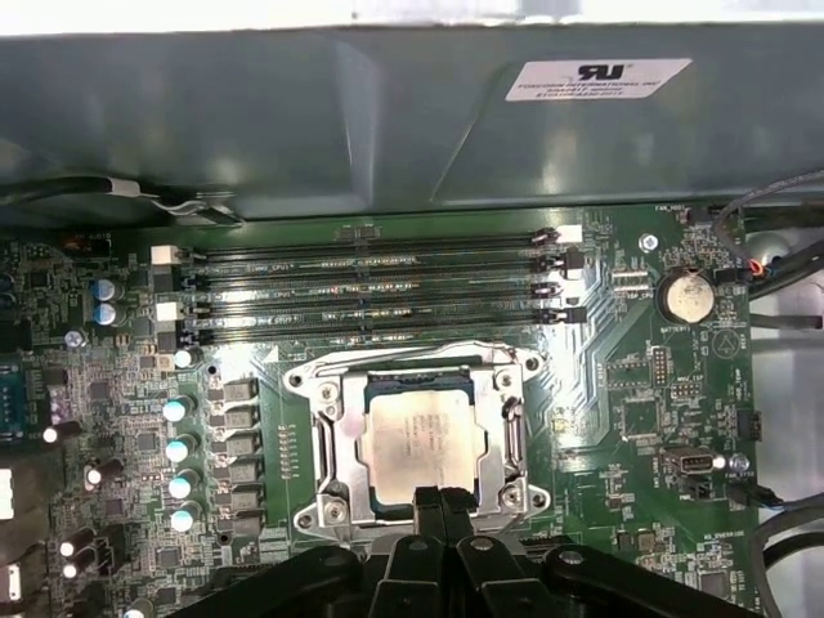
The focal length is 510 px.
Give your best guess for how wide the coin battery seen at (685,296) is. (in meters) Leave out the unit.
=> 0.024
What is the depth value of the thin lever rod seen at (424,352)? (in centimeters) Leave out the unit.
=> 20.1
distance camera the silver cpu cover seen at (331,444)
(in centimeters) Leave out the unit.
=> 19.6
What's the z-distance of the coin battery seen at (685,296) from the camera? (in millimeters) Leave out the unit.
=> 205
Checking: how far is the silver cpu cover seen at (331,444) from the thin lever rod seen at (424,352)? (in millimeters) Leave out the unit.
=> 50
